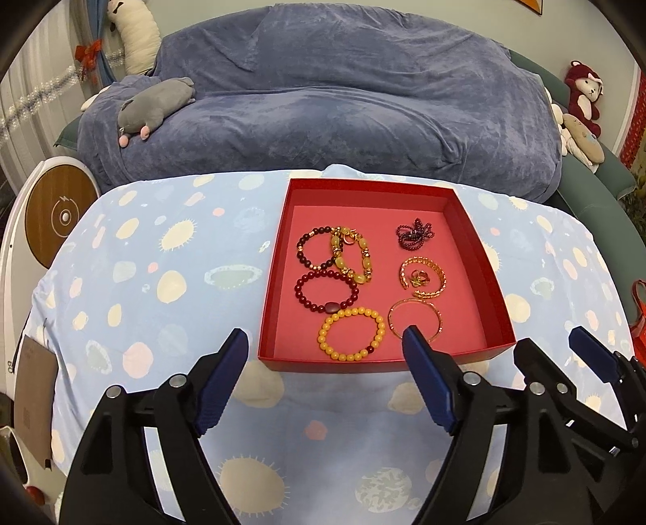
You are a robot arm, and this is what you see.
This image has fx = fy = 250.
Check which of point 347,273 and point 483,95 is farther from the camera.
Point 483,95.
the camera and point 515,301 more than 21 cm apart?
Yes.
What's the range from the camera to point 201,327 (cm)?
24.1 cm.
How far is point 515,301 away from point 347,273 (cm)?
23.5 cm.
